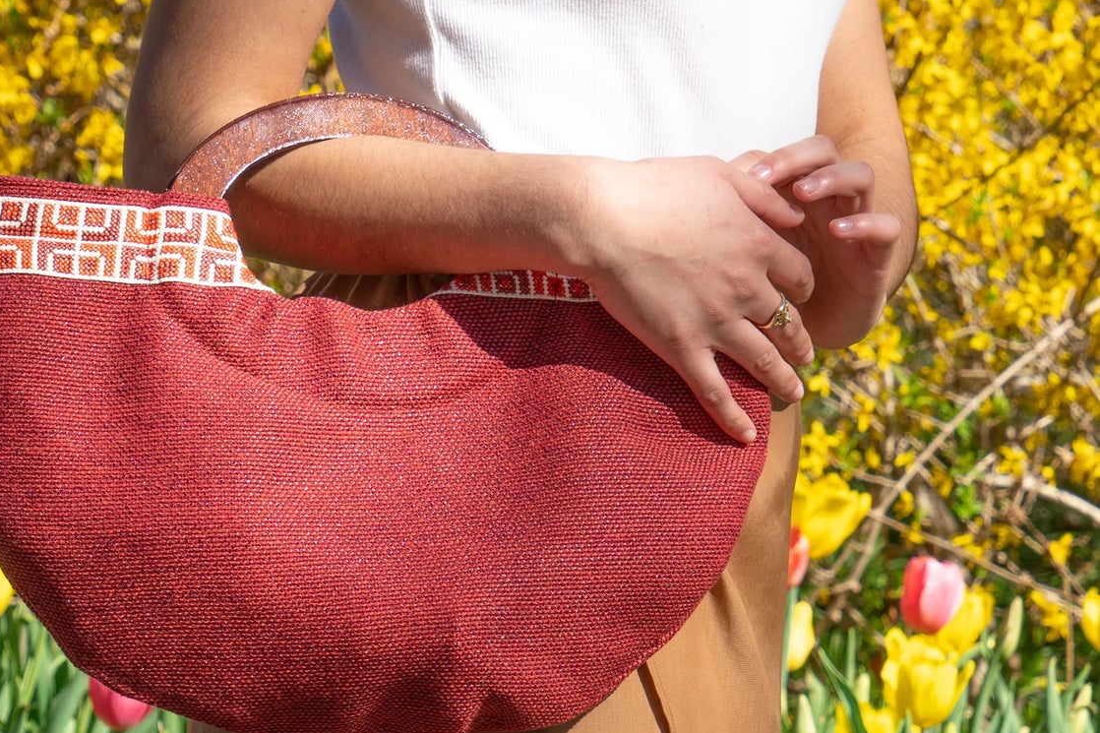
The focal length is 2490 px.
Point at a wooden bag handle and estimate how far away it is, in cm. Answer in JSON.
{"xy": [310, 129], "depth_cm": 121.9}
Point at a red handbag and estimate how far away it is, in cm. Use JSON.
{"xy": [318, 464], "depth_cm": 115.4}
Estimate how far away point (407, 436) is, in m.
1.173
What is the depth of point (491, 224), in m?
1.196
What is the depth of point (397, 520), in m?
1.157
